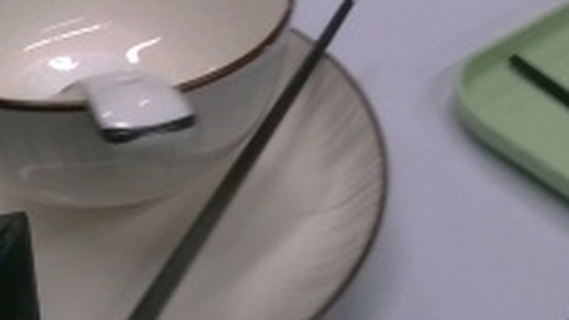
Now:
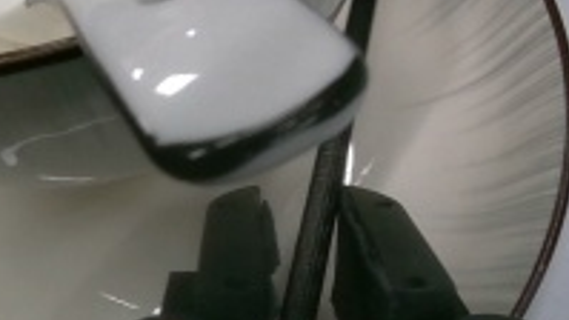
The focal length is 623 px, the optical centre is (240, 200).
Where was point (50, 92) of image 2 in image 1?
[62, 127]
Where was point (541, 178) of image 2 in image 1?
[347, 258]
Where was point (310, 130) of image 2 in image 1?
[163, 135]
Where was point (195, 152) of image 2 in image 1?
[115, 134]
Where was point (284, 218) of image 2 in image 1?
[193, 269]
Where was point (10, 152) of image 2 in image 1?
[26, 171]
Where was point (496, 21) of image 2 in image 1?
[355, 169]
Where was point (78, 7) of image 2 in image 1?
[87, 84]
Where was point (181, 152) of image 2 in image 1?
[110, 133]
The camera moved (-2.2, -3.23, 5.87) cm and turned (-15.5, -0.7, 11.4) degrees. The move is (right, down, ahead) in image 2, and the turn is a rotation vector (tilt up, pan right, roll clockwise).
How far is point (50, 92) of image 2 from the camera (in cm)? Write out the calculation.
Match in image 1: (62, 127)
Lens distortion: small
Without the rotation = (62, 127) rotated by (15.5, 0.7, -11.4) degrees = (30, -13)
Disparity in y = -13 - 92 = -105 px
Pixels from centre = -13 - 200 = -213 px
Depth = (focal length * move down - pixels from centre * move ahead) / disparity = (623 * (-3.23) - (-213) * 5.87) / (-105) = (-2012.29 - (-1250.31)) / (-105) = -761.98 / (-105) = 7.3 cm
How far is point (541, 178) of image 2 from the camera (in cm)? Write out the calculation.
Match in image 1: (347, 258)
Lens distortion: small
Without the rotation = (347, 258) rotated by (15.5, 0.7, -11.4) degrees = (349, 65)
Disparity in x = 349 - 541 = -192 px
Pixels from centre = 349 - 240 = 109 px
Depth = (focal length * move right - pixels from centre * move ahead) / disparity = (623 * (-2.2) - 109 * 5.87) / (-192) = (-1370.6 - 639.83) / (-192) = -2010.43 / (-192) = 10.5 cm
